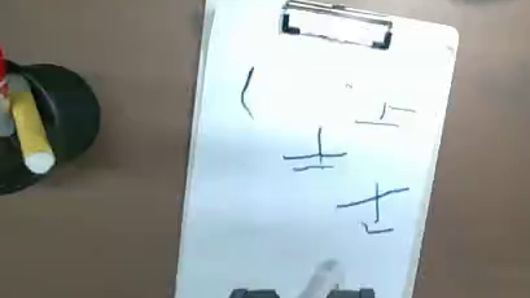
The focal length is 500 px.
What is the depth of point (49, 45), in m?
0.402
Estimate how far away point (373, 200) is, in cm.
46.2
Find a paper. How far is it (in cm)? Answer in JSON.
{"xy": [315, 137], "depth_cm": 44.4}
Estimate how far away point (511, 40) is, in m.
0.456
